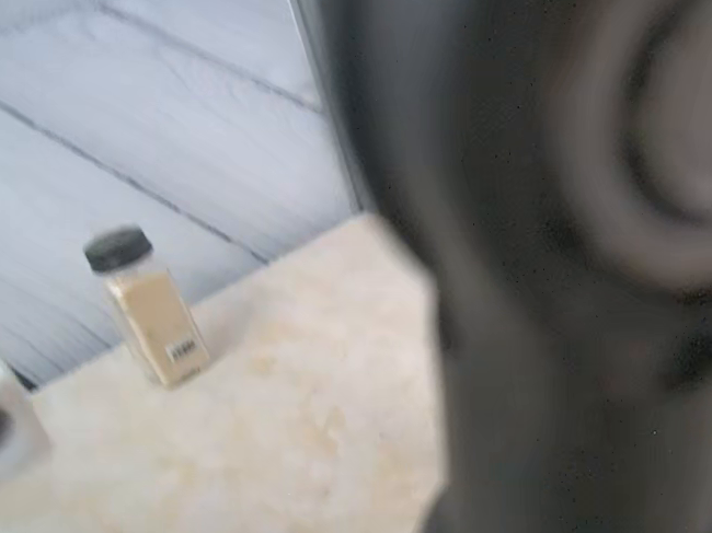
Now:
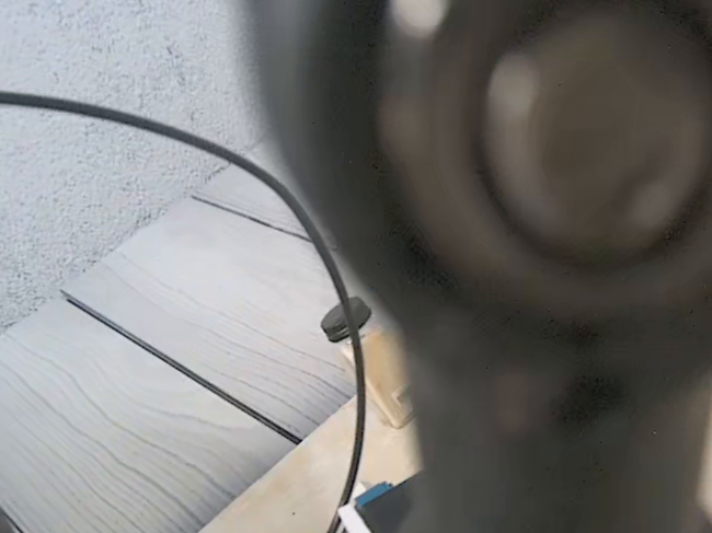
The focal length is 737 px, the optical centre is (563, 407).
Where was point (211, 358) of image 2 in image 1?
out of view
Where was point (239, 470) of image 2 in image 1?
out of view
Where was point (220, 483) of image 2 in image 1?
out of view
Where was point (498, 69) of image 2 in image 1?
moved
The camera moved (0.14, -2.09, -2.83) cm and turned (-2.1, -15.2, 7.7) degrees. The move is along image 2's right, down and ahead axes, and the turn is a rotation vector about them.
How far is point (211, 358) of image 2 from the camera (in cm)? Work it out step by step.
In image 1: out of view, so can't triangulate
Depth by eye ≈ 66.5 cm
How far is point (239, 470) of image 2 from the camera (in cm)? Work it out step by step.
In image 1: out of view, so can't triangulate
Depth by eye ≈ 70.0 cm
